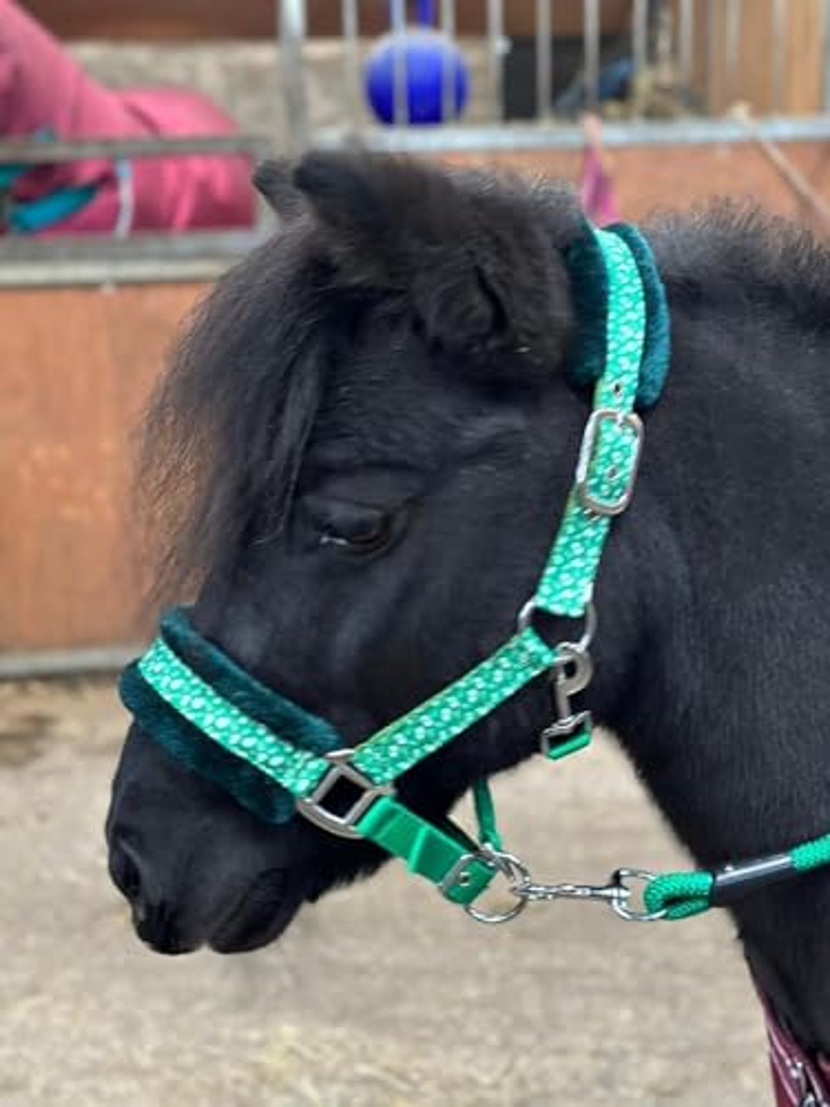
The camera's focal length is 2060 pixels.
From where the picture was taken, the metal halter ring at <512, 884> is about 122 cm away.
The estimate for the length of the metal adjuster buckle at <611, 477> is 6 cm.
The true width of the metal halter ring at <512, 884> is 4 cm.
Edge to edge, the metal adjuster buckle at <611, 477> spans 3 cm.
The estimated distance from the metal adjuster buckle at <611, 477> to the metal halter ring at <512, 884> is 27 cm.
